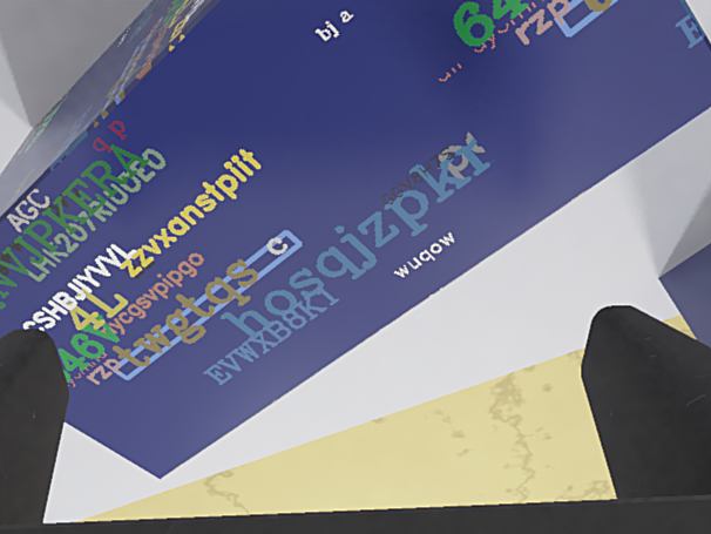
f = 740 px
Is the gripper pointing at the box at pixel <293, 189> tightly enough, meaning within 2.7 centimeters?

Yes

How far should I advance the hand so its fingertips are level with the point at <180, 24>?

3.8 centimeters ahead.

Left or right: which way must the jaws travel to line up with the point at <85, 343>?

Hmm, left.

